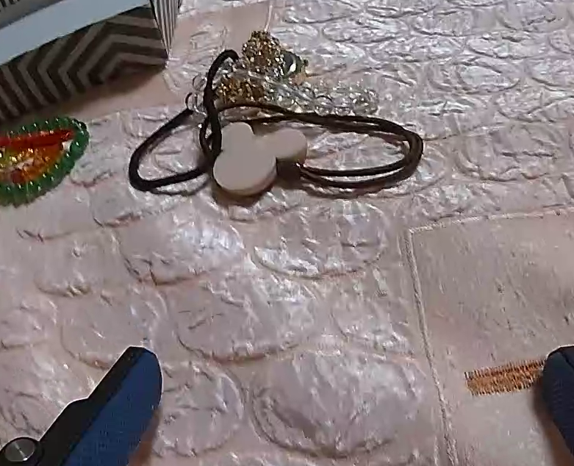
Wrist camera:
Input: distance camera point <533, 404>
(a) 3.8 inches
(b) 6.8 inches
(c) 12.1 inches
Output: (a)
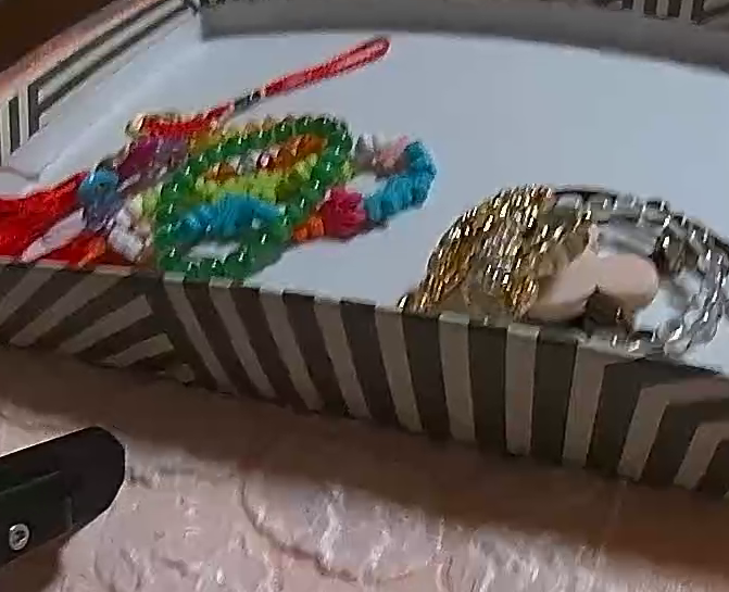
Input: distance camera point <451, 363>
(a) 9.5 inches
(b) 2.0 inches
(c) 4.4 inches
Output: (c)
